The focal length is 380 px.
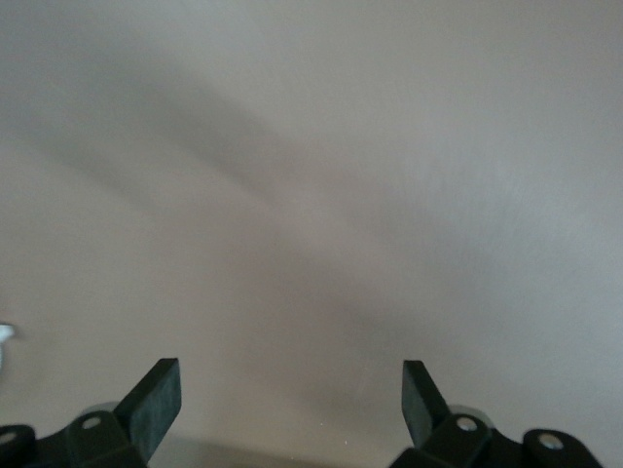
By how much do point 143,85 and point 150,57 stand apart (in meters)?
0.019

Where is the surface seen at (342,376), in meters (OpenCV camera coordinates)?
(0.025, 0.126, 0.343)

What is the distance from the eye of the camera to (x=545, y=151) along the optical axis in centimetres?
26.6

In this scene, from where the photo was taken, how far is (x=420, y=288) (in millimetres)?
308

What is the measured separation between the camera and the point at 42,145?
10.38 inches

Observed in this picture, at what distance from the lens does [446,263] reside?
299 millimetres

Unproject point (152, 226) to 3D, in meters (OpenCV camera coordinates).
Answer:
(-0.124, -0.009, 0.287)

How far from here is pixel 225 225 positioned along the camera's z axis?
0.941 ft

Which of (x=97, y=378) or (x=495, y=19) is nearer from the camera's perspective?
(x=495, y=19)

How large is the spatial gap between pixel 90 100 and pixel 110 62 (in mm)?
30

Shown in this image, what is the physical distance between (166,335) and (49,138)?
17.6 cm

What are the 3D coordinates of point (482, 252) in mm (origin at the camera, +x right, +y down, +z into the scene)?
(132, 11, 296)

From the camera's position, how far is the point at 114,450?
88mm

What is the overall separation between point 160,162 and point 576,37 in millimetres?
288

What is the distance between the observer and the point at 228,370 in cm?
34.0

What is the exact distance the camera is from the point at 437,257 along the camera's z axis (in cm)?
29.7

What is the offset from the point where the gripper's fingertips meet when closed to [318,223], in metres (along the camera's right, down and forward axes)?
(0.013, -0.073, 0.122)

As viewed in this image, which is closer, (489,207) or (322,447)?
(489,207)

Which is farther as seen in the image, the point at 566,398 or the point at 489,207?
the point at 566,398

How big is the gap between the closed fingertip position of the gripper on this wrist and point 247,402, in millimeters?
218

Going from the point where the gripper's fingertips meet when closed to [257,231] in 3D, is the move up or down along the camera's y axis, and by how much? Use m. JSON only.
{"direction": "up", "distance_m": 0.067}

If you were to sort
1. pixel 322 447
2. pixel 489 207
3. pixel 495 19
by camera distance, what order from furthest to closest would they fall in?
pixel 322 447 > pixel 489 207 > pixel 495 19

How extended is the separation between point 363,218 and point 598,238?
18.5cm

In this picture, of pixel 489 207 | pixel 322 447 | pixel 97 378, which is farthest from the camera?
pixel 322 447

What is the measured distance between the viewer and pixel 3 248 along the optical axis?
0.294 m

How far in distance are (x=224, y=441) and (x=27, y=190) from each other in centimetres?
28.5

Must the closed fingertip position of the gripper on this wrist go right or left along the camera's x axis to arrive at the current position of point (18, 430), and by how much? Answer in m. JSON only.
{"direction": "left", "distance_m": 0.071}
